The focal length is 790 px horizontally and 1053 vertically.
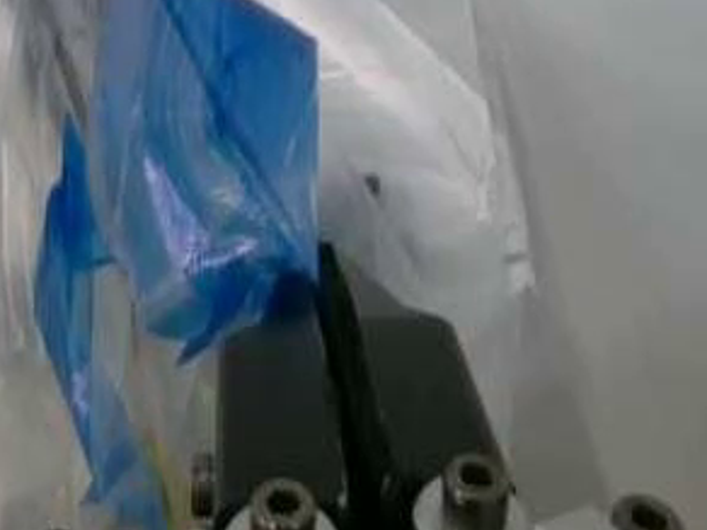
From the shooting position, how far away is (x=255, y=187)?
13.2 cm

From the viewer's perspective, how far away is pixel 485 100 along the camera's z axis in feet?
0.976

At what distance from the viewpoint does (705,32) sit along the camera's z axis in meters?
0.317

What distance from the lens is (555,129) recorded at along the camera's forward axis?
1.095ft

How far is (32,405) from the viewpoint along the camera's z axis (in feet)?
1.164

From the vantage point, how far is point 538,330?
0.353 m

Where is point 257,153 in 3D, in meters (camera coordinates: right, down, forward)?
(-0.017, -0.014, 0.134)

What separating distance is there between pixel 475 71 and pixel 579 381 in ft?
0.399

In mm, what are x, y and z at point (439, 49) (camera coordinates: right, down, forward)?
(30, -59, 298)

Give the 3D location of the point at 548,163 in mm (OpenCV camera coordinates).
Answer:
(77, -31, 337)

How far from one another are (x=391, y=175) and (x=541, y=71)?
74 millimetres

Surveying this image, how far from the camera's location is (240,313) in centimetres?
13.0

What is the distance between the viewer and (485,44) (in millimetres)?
317

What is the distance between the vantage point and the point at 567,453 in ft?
1.207

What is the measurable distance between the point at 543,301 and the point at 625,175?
0.164 feet
